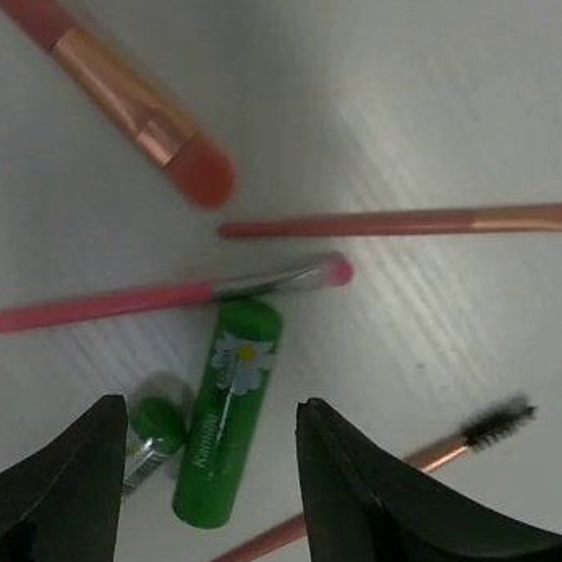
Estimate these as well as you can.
<question>Getting the green balm tube near 248,331 to the copper tube near 151,120 means moving it which way on screen, right or left?</question>
<answer>left</answer>
<question>If the gripper moves 0.2 m forward, will its fingertips overshoot the copper tube near 151,120?</question>
<answer>Yes</answer>
<question>Using the copper tube near 151,120 as the anchor, which vertical direction in the image is the green balm tube near 248,331? Answer up or down.</question>
<answer>down</answer>
